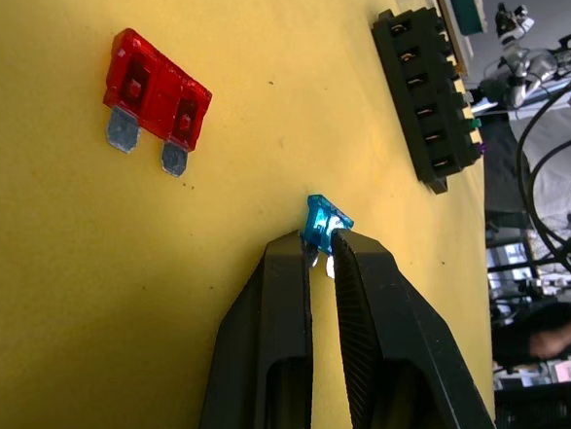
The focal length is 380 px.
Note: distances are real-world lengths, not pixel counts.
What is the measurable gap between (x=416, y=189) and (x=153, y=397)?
186 millimetres

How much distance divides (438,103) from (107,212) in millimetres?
195

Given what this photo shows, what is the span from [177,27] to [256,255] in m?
0.06

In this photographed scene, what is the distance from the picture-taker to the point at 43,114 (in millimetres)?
60

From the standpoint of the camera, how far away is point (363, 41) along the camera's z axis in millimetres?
197

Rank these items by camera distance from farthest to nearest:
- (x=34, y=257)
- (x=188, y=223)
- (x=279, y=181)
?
1. (x=279, y=181)
2. (x=188, y=223)
3. (x=34, y=257)

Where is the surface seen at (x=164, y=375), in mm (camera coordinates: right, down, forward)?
(-21, 28, 66)

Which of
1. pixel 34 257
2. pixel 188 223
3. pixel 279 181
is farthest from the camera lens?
pixel 279 181

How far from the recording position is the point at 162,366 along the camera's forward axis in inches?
2.59

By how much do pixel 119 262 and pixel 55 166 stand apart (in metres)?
0.02

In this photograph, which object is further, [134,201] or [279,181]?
[279,181]

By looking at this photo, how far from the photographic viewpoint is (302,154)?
11.7 centimetres

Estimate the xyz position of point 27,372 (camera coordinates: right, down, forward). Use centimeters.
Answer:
(-3.7, 2.3, 5.3)

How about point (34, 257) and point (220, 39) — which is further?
point (220, 39)

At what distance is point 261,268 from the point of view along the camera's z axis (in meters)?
0.08

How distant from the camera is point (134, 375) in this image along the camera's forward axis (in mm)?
62

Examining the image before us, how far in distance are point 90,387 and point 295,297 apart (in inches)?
1.43

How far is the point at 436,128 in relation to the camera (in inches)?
8.31

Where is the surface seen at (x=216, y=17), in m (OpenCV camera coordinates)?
(-0.018, -0.052, 0.098)

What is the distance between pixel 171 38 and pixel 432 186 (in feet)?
0.60

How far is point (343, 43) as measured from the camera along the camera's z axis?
170 mm

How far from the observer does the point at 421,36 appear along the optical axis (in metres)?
0.21

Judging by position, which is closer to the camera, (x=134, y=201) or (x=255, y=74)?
(x=134, y=201)
